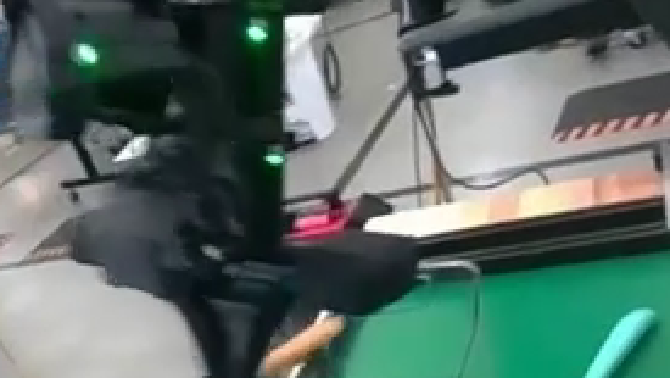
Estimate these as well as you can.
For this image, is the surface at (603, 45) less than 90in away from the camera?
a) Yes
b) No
b
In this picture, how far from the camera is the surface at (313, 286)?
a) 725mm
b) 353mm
b
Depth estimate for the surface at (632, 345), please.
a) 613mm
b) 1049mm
a
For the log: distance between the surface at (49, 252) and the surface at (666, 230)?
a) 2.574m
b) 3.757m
b
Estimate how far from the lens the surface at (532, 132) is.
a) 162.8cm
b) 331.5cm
b
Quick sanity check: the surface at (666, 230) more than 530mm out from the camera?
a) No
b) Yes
b
